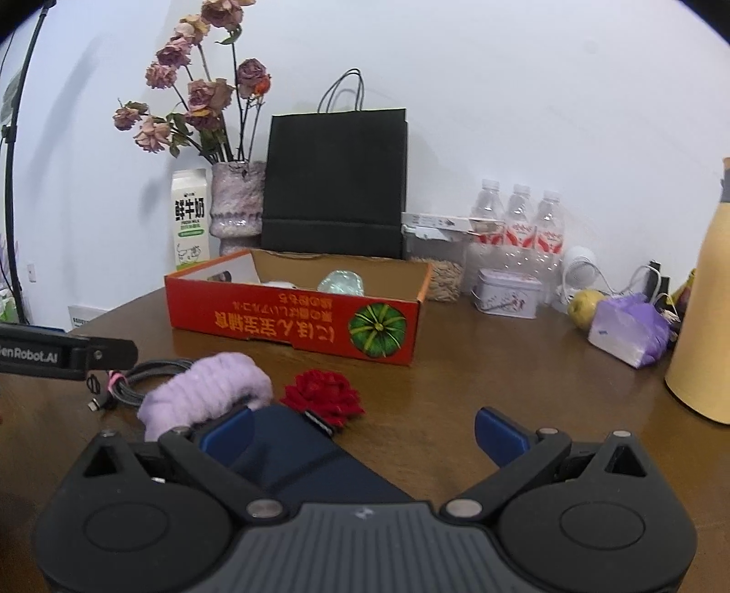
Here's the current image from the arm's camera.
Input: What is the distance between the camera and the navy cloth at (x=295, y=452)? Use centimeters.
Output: 17.8
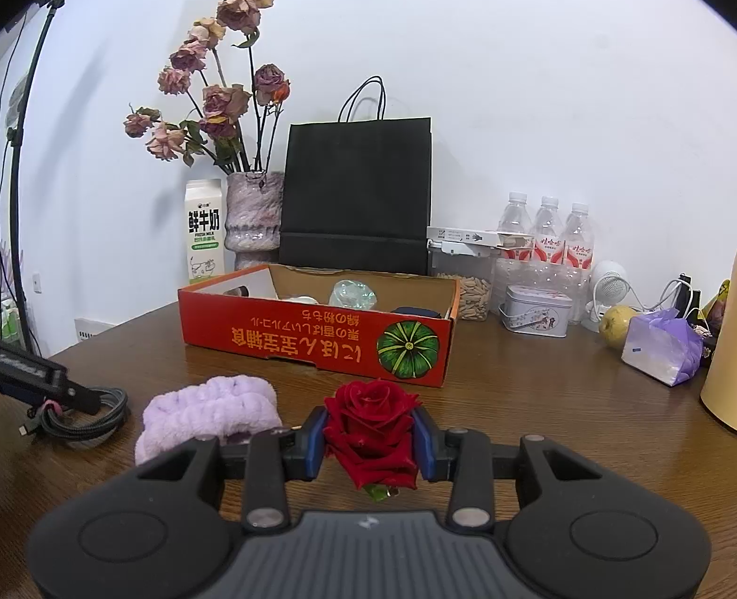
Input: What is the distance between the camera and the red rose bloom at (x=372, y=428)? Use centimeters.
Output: 11.3
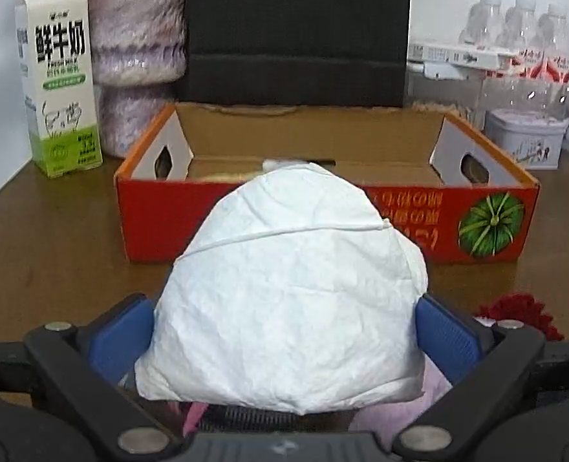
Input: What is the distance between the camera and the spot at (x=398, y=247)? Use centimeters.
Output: 15.1
